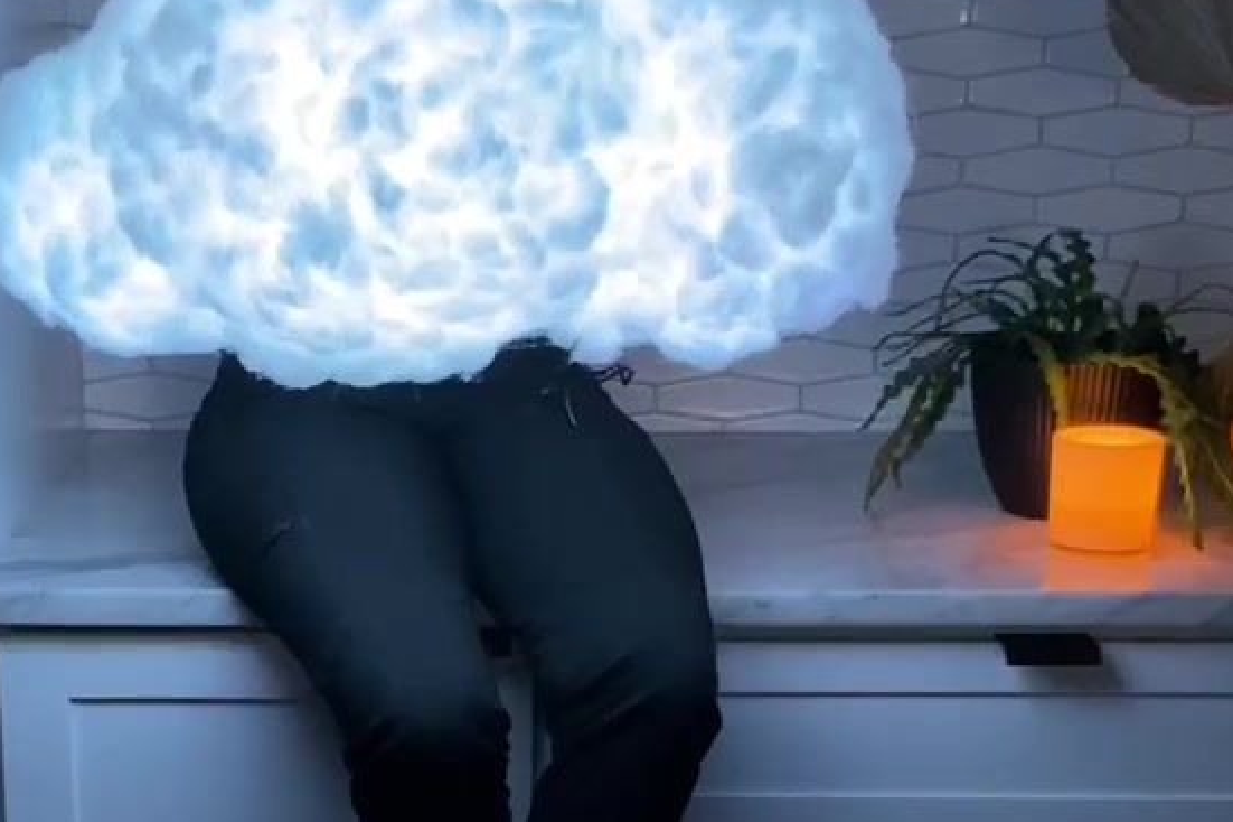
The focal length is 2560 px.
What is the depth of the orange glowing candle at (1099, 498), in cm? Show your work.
Edge pixels: (1107, 423), (1107, 556)
Actual size ≈ 11.3 cm
Apparent size = 556 - 423 = 133 px
Depth = focal length × actual size / apparent size = 2560 × 11.3 / 133 = 217.5 cm
